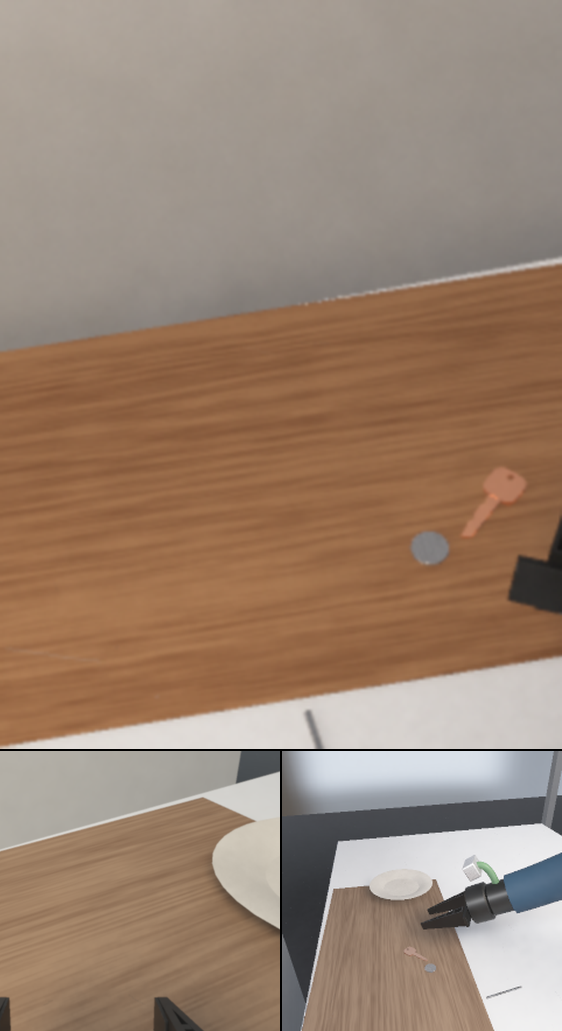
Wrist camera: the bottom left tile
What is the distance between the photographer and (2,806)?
596 mm

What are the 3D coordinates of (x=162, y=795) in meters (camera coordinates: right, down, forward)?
(0.047, -0.213, 0.784)

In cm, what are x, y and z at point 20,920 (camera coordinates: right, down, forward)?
(-8.2, 2.1, 22.9)

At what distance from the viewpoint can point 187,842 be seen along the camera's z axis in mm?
319

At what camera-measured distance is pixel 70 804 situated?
67.1 centimetres

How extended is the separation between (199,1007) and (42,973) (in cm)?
8.6

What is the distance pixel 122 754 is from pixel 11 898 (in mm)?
515

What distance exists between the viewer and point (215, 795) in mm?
412

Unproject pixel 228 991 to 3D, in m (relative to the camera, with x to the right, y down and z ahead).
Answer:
(0.044, 0.051, 0.188)

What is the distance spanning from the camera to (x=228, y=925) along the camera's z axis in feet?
0.752

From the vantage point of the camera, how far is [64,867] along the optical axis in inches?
11.22

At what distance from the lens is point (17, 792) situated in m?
0.599

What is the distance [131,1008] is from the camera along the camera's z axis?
6.96 inches

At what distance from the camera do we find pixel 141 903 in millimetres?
246
